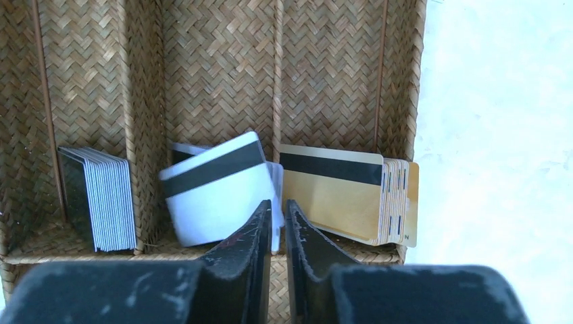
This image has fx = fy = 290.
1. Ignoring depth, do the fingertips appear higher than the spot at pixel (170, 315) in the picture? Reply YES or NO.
YES.
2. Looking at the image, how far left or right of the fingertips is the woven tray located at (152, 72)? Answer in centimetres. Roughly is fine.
8 left
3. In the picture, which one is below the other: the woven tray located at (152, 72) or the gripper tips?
The gripper tips.
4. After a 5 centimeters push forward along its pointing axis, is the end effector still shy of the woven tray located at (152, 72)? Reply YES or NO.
YES.
